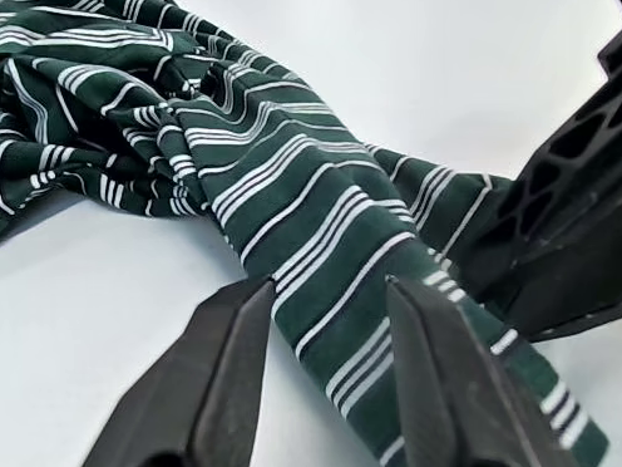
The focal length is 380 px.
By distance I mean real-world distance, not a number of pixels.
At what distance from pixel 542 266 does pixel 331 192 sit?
2.63 inches

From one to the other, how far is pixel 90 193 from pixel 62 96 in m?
0.04

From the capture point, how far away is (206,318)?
7.4 cm

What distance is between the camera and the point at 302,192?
0.14m

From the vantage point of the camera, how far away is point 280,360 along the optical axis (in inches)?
5.09

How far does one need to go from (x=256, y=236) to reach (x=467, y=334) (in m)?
0.09

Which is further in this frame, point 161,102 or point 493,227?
point 161,102

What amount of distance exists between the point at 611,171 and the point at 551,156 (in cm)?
1.5

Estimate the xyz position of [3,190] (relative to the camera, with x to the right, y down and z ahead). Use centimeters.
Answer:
(-12.8, -1.8, 16.0)

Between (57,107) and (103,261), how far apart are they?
73 millimetres

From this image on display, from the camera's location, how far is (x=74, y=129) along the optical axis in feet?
0.57

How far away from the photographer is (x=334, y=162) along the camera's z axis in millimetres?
140

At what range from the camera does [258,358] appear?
8.0cm

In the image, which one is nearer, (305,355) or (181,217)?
(305,355)

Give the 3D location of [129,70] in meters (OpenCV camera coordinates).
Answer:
(-0.087, -0.078, 0.187)

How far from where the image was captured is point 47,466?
0.11m

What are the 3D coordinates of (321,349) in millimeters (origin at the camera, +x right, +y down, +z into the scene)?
(3, 36, 117)

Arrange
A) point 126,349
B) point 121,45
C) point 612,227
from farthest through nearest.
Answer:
point 121,45 → point 126,349 → point 612,227

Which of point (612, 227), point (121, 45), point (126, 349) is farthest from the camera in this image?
point (121, 45)

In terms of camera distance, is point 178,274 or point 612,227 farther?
point 178,274

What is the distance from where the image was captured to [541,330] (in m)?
0.11

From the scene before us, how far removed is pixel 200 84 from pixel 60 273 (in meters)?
0.11

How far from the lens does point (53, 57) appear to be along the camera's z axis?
17.4cm
